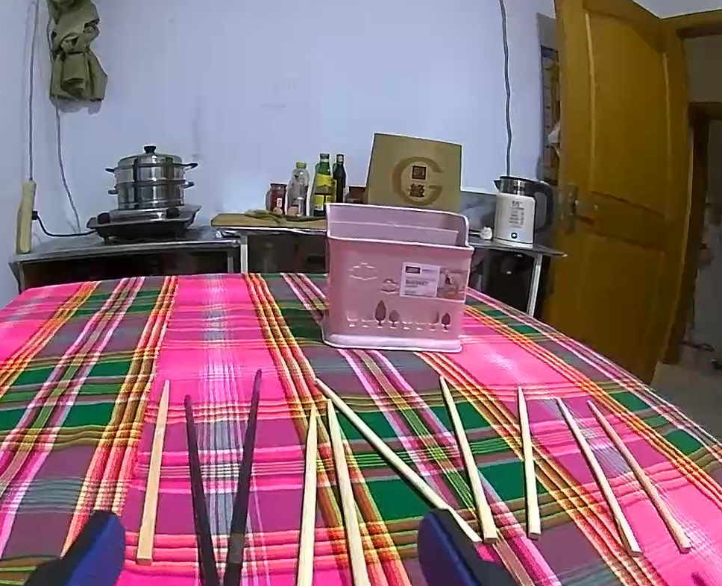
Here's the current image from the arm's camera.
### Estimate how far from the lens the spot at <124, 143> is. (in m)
1.58

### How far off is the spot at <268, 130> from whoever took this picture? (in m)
1.70

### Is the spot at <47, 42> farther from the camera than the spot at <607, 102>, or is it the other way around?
spot at <607, 102>

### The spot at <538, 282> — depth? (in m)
1.57

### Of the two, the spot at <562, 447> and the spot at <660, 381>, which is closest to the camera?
spot at <562, 447>

